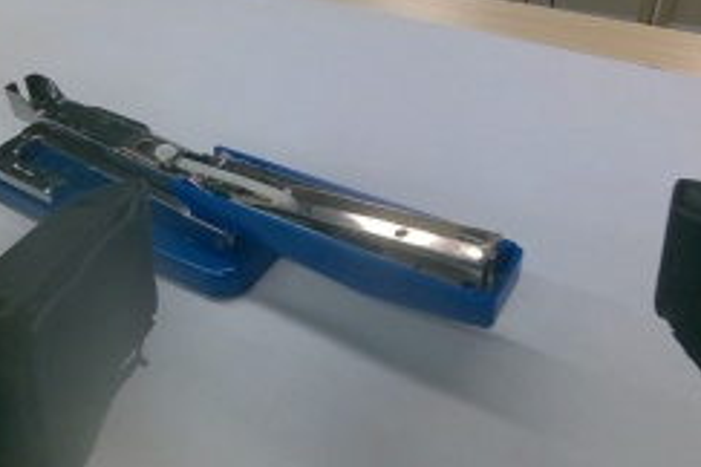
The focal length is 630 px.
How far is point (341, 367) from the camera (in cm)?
18.4
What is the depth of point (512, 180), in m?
0.250
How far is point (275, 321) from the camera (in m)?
0.199
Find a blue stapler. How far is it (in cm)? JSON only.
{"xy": [243, 211], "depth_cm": 19.7}
